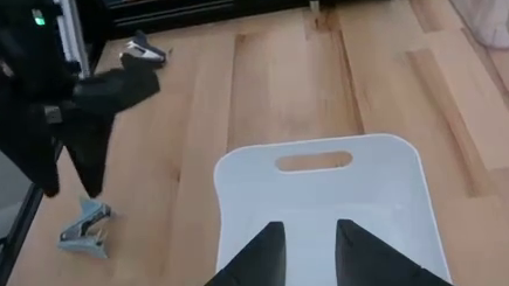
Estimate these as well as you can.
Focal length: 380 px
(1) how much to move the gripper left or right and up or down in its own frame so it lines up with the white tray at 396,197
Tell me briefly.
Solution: It's 0.08 m right and 0.07 m down.
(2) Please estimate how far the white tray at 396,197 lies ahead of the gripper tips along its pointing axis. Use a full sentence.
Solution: Along the tool axis, the white tray at 396,197 sits beyond the tool tip by 0.18 m.
